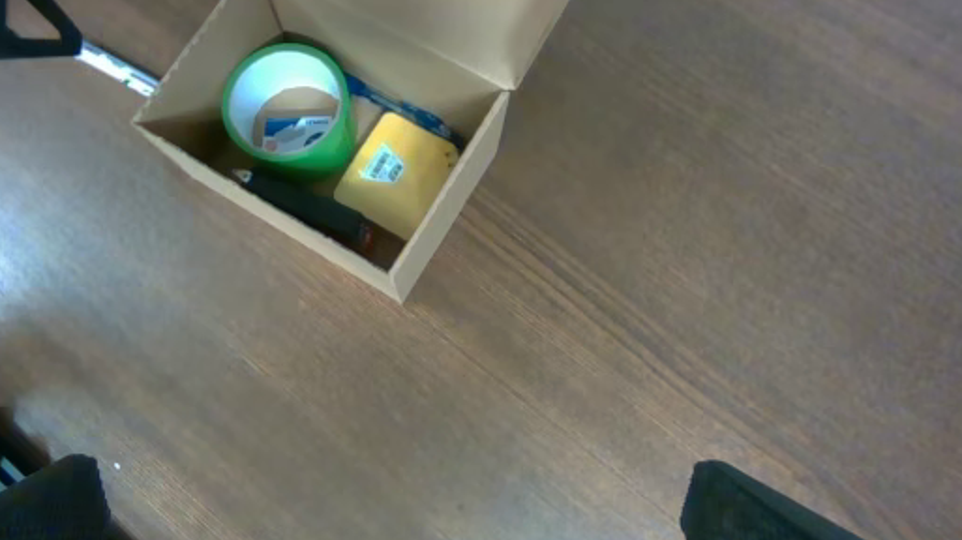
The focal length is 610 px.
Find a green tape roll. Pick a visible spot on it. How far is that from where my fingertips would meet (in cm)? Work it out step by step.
Where the fingertips would meet: pixel (396, 486), depth ≈ 9.5 cm
Green tape roll: pixel (287, 66), depth ≈ 44.4 cm
Forward = object depth - fingertip depth = 44.4 - 9.5 = 34.9 cm
Right of the fingertips ≈ -8.0 cm
Down from the fingertips ≈ -17.8 cm
Straight-line distance = √(forward² + right² + down²) = √(34.9² + (-8.0)² + (-17.8)²) = 40.0 cm
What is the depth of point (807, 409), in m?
0.409
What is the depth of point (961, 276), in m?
0.421
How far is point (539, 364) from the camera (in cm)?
42.7
